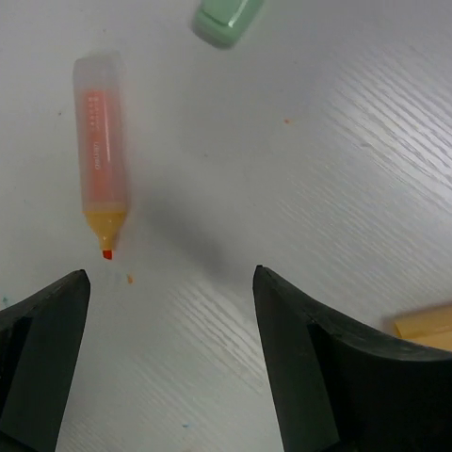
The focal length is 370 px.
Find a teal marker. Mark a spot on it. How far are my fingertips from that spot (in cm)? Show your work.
Where the fingertips would meet: pixel (170, 277), depth ≈ 14.9 cm
Teal marker: pixel (222, 21), depth ≈ 16.3 cm
Forward = object depth - fingertip depth = 16.3 - 14.9 = 1.4 cm
Right of the fingertips ≈ 2.3 cm
Down from the fingertips ≈ -11.1 cm
Straight-line distance = sqrt(forward^2 + right^2 + down^2) = sqrt(1.4^2 + 2.3^2 + (-11.1)^2) = 11.4 cm
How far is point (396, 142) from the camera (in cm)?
16.7
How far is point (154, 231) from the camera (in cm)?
20.0
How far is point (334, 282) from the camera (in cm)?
18.2
